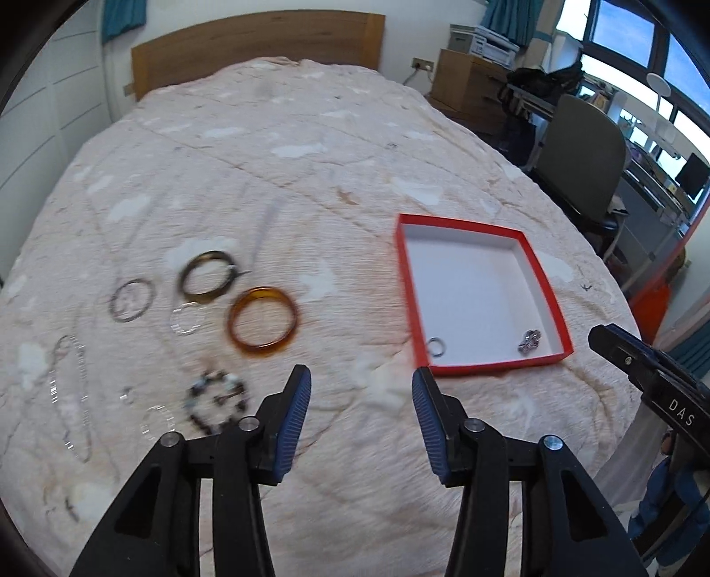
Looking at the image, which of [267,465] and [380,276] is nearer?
[267,465]

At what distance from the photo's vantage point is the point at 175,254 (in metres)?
0.298

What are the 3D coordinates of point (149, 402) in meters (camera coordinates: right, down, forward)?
(-0.215, 0.101, 0.204)

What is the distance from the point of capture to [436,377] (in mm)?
241

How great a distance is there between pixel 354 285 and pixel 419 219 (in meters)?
0.128

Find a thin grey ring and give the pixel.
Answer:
[132,299]

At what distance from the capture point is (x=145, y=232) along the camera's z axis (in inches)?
12.41

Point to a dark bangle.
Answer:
(206, 277)

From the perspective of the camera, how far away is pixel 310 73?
0.912 m

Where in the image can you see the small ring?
[435, 345]

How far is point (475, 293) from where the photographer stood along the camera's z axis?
0.328m

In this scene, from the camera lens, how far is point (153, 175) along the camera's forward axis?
16.18 inches

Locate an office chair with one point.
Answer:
(581, 164)

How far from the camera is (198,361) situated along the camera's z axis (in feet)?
0.760

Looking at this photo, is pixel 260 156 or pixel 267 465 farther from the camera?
pixel 260 156

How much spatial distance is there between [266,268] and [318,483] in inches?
9.14

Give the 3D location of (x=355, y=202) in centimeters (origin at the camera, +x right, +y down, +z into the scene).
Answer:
(-0.8, -15.0, 39.0)

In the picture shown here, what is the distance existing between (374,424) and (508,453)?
0.556 ft

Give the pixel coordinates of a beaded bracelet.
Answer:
(217, 401)

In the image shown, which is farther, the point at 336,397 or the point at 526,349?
the point at 526,349

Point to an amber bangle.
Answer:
[262,321]

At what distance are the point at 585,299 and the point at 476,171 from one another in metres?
0.370

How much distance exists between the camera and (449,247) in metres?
0.367
